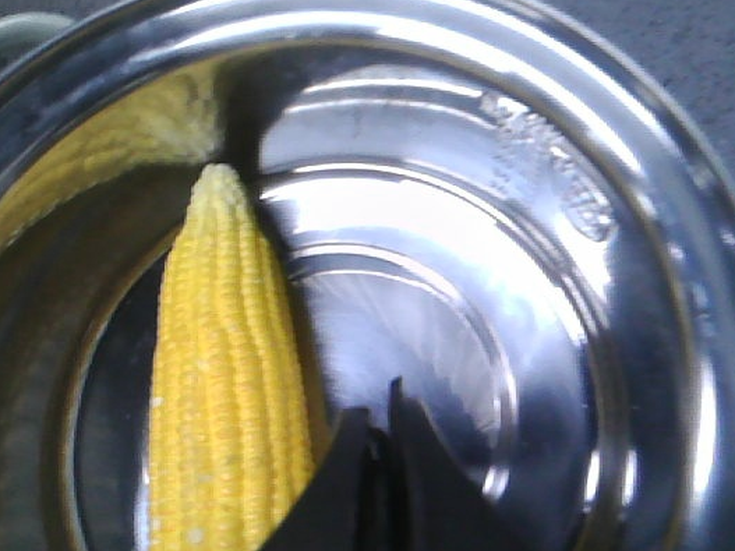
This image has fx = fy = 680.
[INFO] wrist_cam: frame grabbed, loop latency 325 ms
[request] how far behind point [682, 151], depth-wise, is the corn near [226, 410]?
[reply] 37 millimeters
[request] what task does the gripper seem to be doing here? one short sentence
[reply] It seems to be picking corn from, or placing it in, a metal container.
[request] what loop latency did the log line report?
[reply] 325 ms
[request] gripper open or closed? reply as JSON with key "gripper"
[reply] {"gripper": "closed"}
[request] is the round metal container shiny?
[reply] Yes, it's shiny
